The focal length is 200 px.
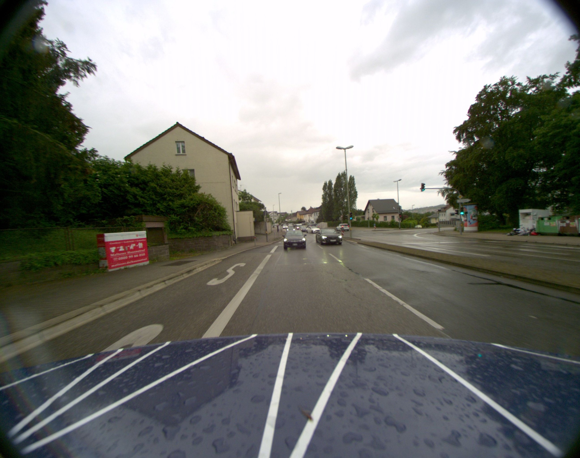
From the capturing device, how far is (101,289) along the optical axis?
5.94 m

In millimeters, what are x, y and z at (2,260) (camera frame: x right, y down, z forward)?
(-8981, 897, 6345)

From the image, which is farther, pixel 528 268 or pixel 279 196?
pixel 279 196

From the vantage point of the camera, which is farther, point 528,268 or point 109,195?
point 109,195

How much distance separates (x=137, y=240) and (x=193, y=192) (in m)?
8.83

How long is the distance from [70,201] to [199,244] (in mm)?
7570

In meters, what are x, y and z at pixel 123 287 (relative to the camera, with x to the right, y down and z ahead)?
(-4.97, 1.68, 6.04)

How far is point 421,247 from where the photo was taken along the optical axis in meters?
14.4

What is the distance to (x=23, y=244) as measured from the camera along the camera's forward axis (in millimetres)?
7802

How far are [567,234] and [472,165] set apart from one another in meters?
11.8

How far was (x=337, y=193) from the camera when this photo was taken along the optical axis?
63.6 metres

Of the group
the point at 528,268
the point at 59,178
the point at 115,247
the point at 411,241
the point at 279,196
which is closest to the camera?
the point at 59,178

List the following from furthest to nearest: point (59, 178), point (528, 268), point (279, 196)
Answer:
point (279, 196), point (528, 268), point (59, 178)

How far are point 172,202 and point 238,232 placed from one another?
31.3ft

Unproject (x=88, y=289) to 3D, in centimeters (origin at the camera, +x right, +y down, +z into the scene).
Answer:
(-597, 171, 600)

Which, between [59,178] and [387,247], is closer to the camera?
[59,178]

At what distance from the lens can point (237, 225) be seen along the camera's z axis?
988 inches

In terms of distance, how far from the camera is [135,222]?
1208 cm

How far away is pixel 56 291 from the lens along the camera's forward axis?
6.05 m

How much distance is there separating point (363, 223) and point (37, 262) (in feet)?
198

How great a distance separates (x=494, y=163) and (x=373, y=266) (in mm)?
26189

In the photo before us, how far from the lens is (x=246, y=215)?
1025 inches

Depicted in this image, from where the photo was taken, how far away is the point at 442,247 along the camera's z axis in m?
13.8
